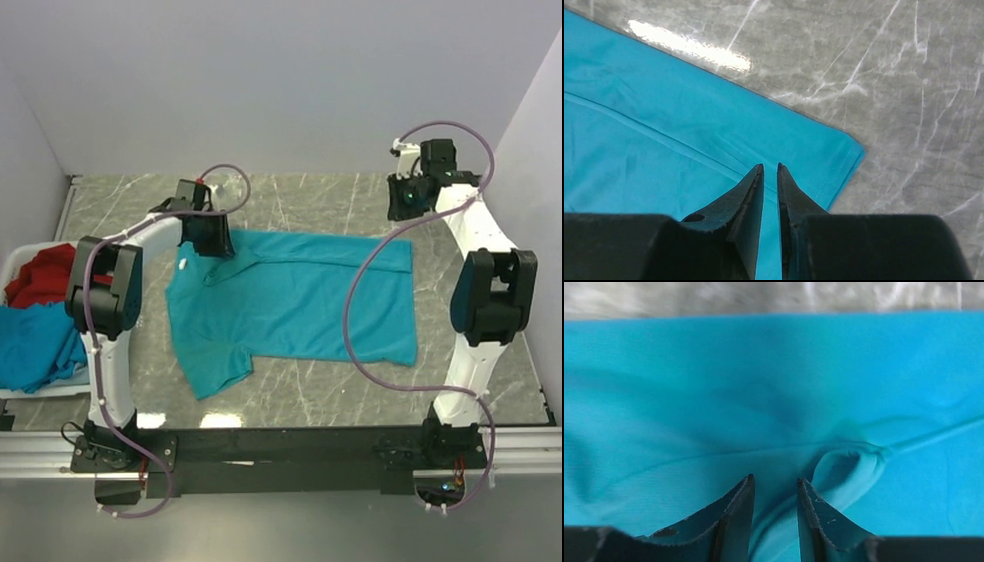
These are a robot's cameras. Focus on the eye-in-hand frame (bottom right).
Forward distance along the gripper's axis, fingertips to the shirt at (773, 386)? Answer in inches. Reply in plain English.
Ignoring sideways offset, the shirt at (773, 386) is ahead of the fingertips along the tool axis by 1.6 inches.
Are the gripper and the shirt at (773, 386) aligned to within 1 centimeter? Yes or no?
No.
